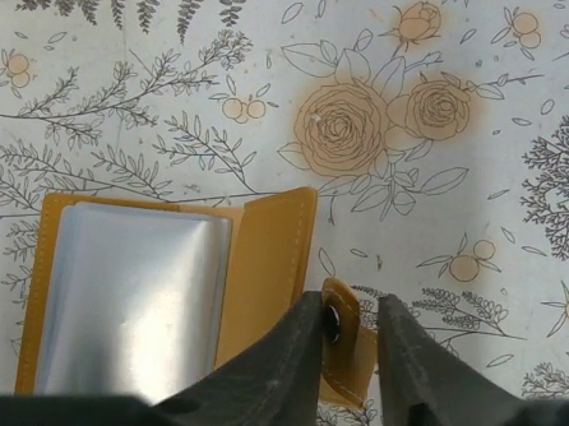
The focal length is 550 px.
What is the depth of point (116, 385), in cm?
21.8
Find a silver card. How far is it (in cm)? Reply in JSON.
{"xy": [138, 274], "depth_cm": 22.7}
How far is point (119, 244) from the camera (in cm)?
23.1
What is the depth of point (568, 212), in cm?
22.0
